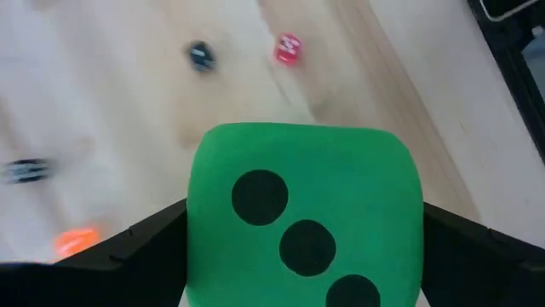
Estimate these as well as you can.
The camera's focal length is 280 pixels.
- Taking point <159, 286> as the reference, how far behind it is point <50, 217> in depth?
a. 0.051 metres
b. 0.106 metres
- b
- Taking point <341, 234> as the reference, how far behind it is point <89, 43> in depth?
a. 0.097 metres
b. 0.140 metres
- a
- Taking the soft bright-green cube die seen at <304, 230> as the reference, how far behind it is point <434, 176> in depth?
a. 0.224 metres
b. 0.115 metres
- b
